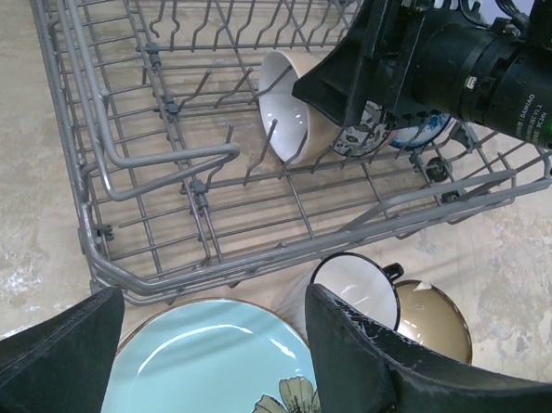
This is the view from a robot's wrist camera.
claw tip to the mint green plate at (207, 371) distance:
205 millimetres
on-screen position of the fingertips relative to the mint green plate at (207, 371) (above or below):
above
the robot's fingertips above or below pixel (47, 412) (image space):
above
